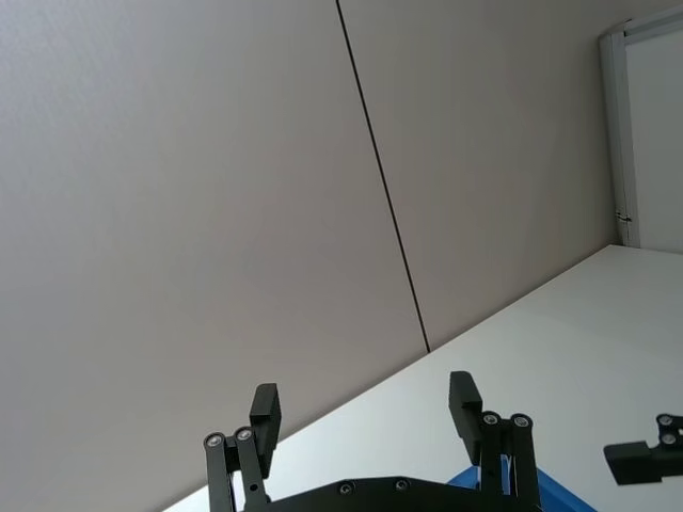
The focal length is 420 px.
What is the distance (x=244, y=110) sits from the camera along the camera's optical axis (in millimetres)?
449

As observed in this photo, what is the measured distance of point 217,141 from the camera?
44.1cm

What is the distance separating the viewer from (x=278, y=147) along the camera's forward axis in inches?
18.55

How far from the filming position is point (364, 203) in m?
0.529

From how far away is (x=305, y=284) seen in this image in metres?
0.510

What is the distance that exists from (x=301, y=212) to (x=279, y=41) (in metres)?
0.189

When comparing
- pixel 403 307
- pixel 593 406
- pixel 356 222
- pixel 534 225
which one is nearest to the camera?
pixel 593 406

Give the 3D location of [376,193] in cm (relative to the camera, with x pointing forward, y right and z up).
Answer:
(53.4, 4.2, 7.1)

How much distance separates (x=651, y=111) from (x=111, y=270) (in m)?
0.749

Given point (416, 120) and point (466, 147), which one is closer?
point (416, 120)

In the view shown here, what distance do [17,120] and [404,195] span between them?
41.4 cm

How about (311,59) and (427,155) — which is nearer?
(311,59)

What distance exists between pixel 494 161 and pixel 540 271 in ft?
0.692

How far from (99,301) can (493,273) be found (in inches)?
20.66

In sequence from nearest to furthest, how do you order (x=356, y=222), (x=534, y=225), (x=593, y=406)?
(x=593, y=406)
(x=356, y=222)
(x=534, y=225)

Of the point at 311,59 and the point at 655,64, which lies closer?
the point at 311,59

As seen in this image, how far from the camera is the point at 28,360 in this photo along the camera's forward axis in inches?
15.37

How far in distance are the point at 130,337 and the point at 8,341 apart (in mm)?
101

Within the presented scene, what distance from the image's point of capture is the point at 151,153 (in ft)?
1.362

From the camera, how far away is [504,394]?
0.484m

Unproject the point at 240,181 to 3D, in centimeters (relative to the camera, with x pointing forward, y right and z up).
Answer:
(45.9, -11.2, 7.4)

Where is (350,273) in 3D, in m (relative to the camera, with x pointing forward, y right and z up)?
(0.534, 0.009, -0.030)

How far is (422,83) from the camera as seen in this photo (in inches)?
21.11
